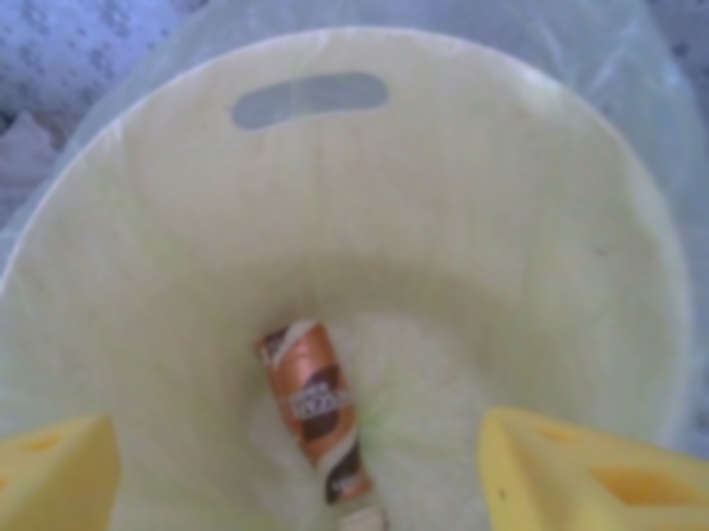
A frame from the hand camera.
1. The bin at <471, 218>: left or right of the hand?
To bring the tool in line with the bin at <471, 218>, nudge it right.
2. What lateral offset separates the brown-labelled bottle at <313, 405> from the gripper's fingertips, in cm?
The horizontal offset in the image from the tool tip to the brown-labelled bottle at <313, 405> is 1.7 cm to the right.
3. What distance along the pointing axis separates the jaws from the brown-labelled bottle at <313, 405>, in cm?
Measured along the approach axis, the fingertips are short of the brown-labelled bottle at <313, 405> by 24.6 cm.
